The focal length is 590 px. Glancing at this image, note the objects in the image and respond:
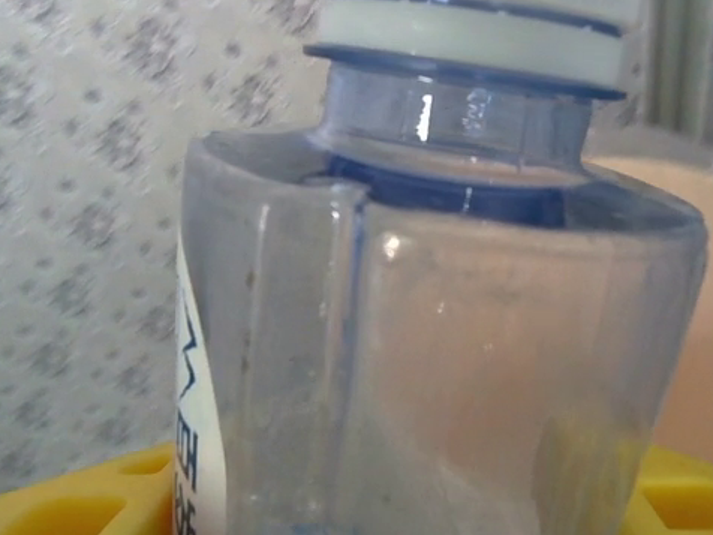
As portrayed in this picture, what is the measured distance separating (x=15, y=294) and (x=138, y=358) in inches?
5.42

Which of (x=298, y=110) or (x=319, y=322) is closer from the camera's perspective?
(x=319, y=322)

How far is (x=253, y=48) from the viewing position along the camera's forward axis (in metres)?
0.46

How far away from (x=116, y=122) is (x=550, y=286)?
484 millimetres

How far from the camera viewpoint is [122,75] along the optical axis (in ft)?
1.48

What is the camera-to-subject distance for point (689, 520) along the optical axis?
0.235 feet

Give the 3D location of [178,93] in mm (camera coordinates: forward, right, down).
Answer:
(467, -143, -140)

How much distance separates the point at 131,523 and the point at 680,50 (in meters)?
0.58

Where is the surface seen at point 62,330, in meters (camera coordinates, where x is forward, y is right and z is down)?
(0.588, -0.292, 0.062)

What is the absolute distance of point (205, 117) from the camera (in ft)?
1.58

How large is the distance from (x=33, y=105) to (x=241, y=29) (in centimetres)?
17.3

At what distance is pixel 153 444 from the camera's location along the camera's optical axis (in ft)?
2.35

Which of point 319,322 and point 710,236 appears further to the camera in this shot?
point 710,236

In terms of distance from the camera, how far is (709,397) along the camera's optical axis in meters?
0.45

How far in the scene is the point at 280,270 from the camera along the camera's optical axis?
5.6 cm

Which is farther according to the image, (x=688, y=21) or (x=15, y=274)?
(x=15, y=274)

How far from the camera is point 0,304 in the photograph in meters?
0.56
